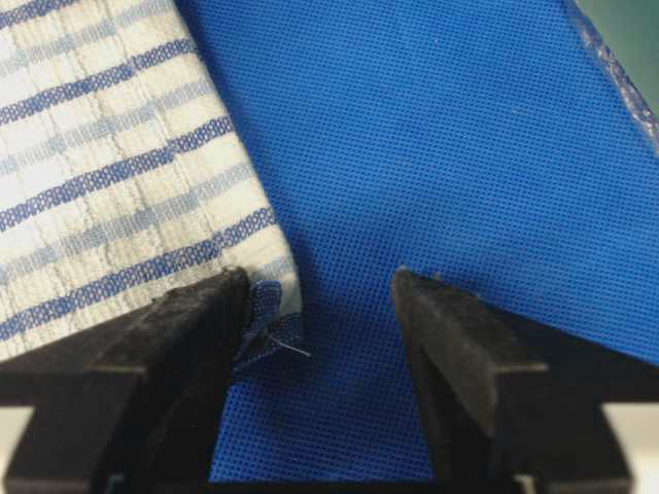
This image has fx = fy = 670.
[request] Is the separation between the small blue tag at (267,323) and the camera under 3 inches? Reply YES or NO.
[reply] NO.
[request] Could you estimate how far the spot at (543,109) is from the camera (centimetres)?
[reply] 17.7
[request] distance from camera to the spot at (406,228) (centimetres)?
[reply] 16.9
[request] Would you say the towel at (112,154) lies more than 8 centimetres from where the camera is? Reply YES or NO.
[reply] YES.
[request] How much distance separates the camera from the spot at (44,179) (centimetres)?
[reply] 16.2
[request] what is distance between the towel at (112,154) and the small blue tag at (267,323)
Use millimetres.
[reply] 57
